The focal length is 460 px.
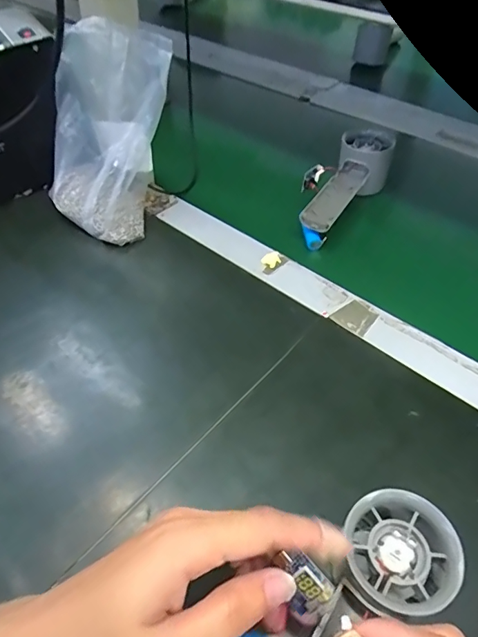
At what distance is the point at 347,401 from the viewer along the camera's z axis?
34.7 cm

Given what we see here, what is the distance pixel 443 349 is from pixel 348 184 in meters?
0.210

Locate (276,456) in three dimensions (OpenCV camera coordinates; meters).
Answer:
(0.026, 0.095, 0.316)

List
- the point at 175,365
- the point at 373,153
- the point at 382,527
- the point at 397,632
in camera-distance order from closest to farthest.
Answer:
the point at 397,632 < the point at 382,527 < the point at 175,365 < the point at 373,153

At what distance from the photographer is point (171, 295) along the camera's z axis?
0.424 meters

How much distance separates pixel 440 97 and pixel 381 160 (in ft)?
1.935

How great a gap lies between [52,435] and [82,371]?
0.183 ft

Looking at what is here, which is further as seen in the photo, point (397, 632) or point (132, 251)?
point (132, 251)

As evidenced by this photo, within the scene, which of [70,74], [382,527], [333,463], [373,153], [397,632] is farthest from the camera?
[373,153]

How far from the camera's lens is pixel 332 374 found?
14.14 inches

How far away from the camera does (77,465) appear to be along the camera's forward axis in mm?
317

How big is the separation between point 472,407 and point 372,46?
64.6 cm

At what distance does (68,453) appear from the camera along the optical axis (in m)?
0.322

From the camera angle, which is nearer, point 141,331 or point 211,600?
point 211,600

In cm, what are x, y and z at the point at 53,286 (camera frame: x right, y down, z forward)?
(-17.7, -3.1, 43.6)

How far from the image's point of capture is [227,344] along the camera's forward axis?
1.270ft

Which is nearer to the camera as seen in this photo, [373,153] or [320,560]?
[320,560]

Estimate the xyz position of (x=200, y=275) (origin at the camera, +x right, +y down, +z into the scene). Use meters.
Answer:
(-0.037, -0.042, 0.442)

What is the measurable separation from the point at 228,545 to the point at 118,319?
250 mm

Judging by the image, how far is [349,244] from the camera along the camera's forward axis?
1008 millimetres

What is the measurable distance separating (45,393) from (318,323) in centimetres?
22.7

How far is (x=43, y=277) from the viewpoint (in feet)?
1.452

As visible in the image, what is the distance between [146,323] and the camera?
403mm
